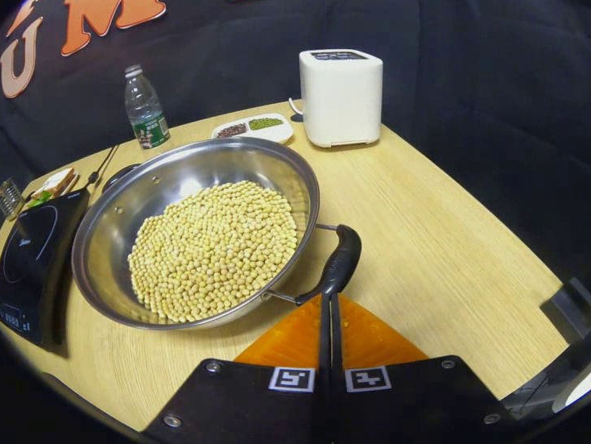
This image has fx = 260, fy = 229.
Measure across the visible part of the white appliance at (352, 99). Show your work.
True span ~ 12.8 cm
Edge pixels: (301, 99), (382, 99)
Apparent span = 382 - 301 = 81 px
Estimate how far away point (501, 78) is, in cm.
56.7
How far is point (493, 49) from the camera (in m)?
0.540
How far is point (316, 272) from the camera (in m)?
0.233
